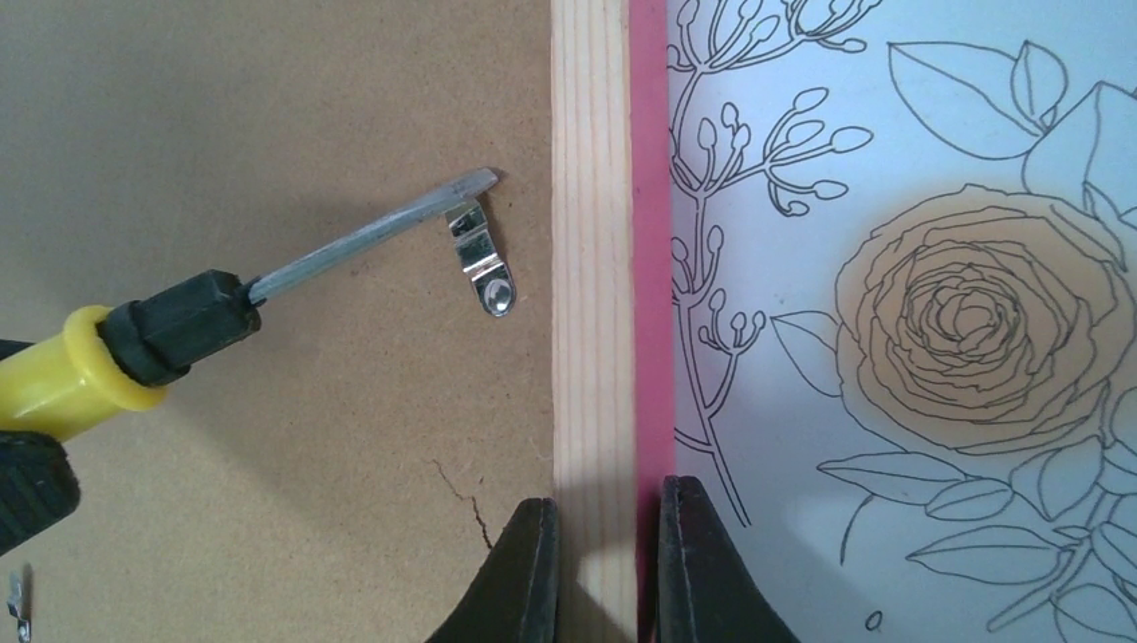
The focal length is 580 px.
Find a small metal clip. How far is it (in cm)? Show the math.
Pixel: (483, 267)
Opposite edges: (458, 205), (504, 314)
Span in the image = √((504 - 458)² + (314 - 205)²) = 118 px
Actual span ≈ 2.3 cm
Distance = focal length · actual span / span in the image = 580 · 2.3 / 118 = 11.3 cm
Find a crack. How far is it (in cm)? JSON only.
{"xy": [467, 498], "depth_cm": 10.7}
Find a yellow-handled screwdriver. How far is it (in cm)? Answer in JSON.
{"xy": [85, 375], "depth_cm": 8.6}
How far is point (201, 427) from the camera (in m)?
0.145
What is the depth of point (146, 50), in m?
0.164
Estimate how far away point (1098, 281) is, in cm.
7.7
